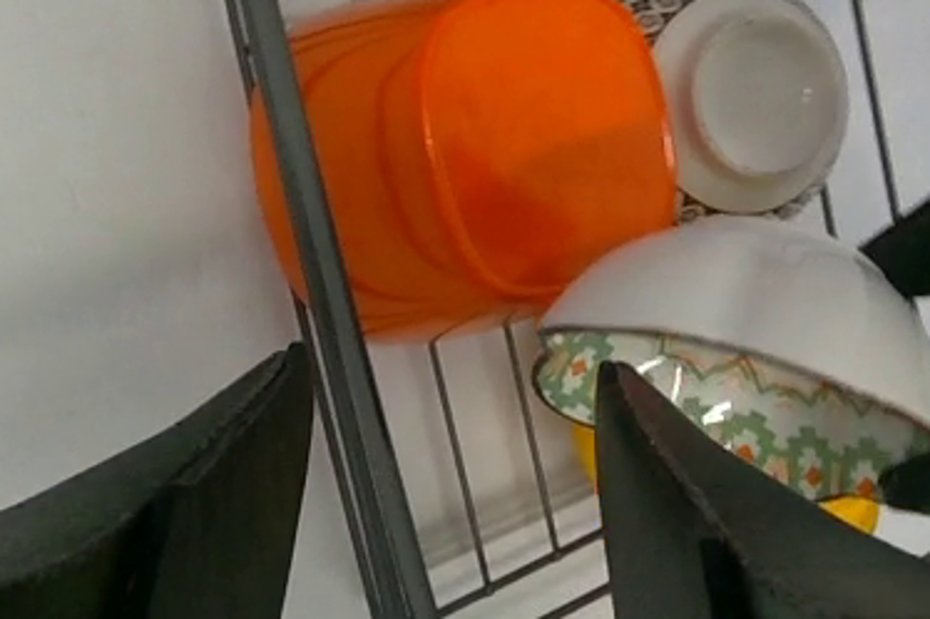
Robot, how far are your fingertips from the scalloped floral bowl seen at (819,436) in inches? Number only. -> 3.1
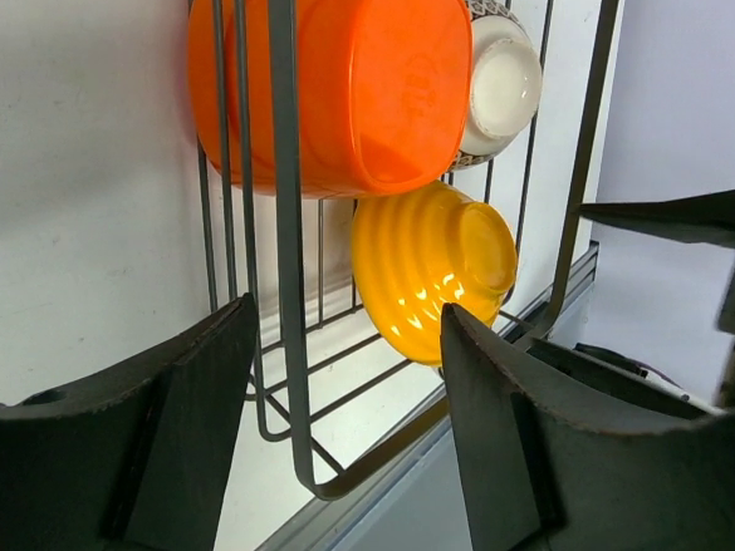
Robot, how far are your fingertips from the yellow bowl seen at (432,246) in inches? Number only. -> 5.0
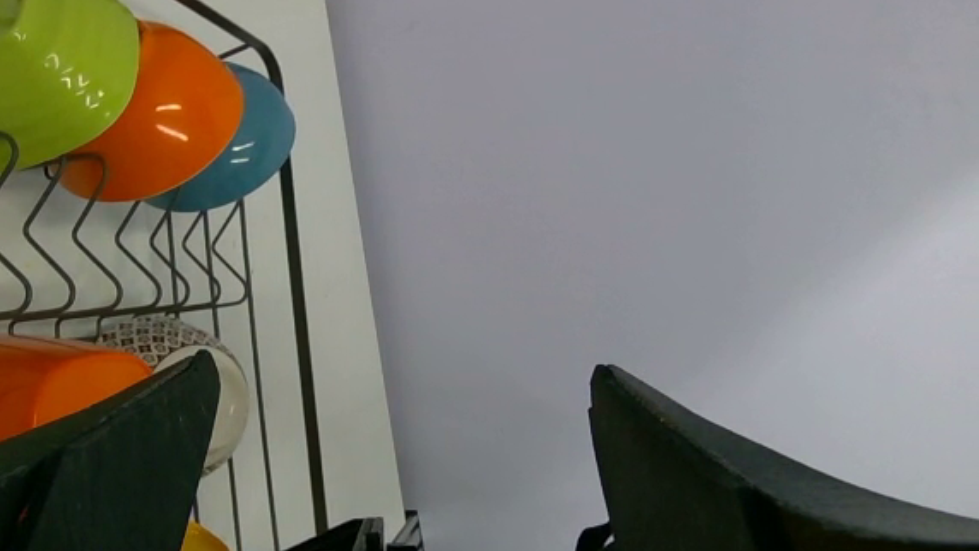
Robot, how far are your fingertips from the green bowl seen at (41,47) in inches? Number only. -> 9.7
